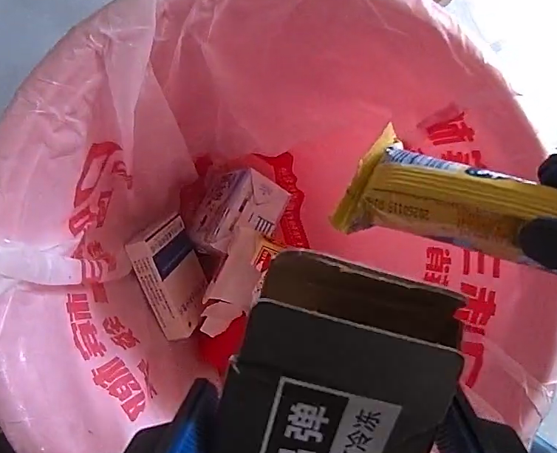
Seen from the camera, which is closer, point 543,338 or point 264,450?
point 264,450

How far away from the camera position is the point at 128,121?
200mm

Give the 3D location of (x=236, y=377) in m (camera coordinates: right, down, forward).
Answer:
(-0.009, 0.032, 0.092)

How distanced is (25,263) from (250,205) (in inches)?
8.29

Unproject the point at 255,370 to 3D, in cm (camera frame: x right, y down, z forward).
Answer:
(-0.5, 3.0, 9.2)

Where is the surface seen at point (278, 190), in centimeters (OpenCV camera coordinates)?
(0.0, -2.8, 34.7)

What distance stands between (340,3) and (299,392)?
15.5 cm

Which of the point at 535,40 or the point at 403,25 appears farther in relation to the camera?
the point at 535,40

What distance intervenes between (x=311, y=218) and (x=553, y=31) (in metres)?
0.502

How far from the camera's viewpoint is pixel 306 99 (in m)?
0.260

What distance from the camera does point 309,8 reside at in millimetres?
178

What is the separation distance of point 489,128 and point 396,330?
0.148m

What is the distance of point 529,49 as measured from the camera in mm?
525

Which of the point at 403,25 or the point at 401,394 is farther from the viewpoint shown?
the point at 403,25

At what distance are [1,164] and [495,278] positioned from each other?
0.235m

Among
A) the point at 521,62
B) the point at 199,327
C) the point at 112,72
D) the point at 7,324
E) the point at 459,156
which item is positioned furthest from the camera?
the point at 521,62

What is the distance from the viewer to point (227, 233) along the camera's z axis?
344 millimetres

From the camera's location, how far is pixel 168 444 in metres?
0.085

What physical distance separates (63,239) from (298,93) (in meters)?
0.148

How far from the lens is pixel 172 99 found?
0.215 meters

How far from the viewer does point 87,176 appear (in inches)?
8.26

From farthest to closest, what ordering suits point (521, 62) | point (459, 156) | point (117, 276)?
point (521, 62) > point (117, 276) > point (459, 156)

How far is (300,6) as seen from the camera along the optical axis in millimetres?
176
